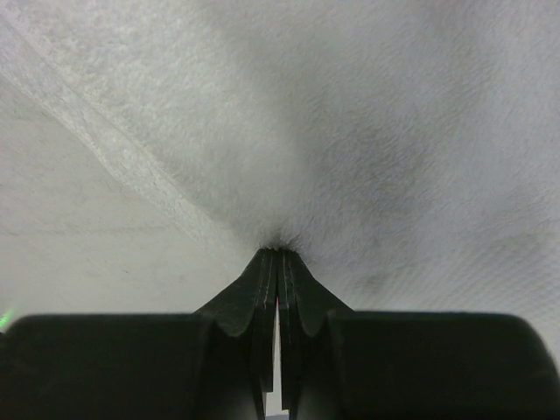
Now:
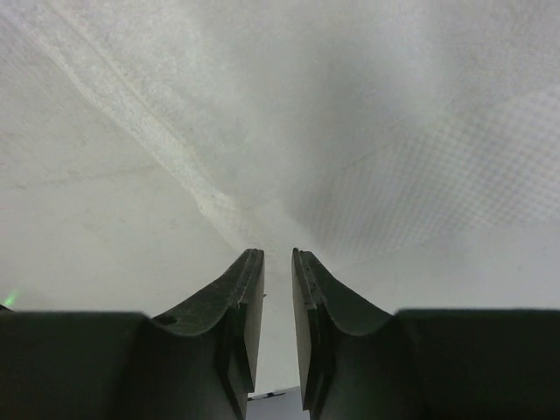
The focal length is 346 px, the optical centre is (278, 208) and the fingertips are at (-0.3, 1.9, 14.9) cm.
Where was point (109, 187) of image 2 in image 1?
[112, 241]
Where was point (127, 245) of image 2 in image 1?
[130, 292]
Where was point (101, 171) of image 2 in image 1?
[104, 227]
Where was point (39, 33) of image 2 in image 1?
[33, 90]
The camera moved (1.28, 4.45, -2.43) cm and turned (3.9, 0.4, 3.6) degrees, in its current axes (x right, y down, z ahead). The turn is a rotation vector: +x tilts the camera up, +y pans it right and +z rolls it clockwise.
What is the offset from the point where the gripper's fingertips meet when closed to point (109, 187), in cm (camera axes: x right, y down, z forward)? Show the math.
Same point in image 1: (112, 241)
Lens distortion: small
Corrected for the turn = (112, 241) rotated by (-3.9, -0.4, -3.6) degrees = (111, 276)
Shift in y = 276 - 187 = 89 px
Pixels from centre = 276 - 208 = 68 px
Depth = (focal length * move down - pixels from centre * move ahead) / shift = (346 * 4.45 - 68 * (-2.43)) / 89 = (1539.7 - (-165.24)) / 89 = 1704.94 / 89 = 19.2 cm
Right of the camera = (x - centre x) * depth / focal length = (109 - 278) * 19.2 / 346 = -9.4 cm
Down from the camera = (y - centre y) * depth / focal length = (187 - 208) * 19.2 / 346 = -1.2 cm
Offset = (right, down, depth) - fingertips = (-9.4, -1.2, 19.2) - (-0.3, 1.9, 14.9) = (-9.1, -3.1, 4.3) cm
Between the fingers? no
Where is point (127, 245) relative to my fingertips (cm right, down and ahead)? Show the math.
Same point in image 1: (130, 292)
Lens distortion: small
Corrected for the turn = (130, 292) rotated by (-3.9, -0.4, -3.6) degrees = (131, 327)
Shift in y = 327 - 245 = 82 px
Pixels from centre = 327 - 208 = 119 px
Depth = (focal length * move down - pixels from centre * move ahead) / shift = (346 * 4.45 - 119 * (-2.43)) / 82 = (1539.7 - (-289.17)) / 82 = 1828.87 / 82 = 22.3 cm
Right of the camera = (x - centre x) * depth / focal length = (127 - 278) * 22.3 / 346 = -9.7 cm
Down from the camera = (y - centre y) * depth / focal length = (245 - 208) * 22.3 / 346 = 2.4 cm
Offset = (right, down, depth) - fingertips = (-9.7, 2.4, 22.3) - (-0.3, 1.9, 14.9) = (-9.4, 0.5, 7.4) cm
Between the fingers? no
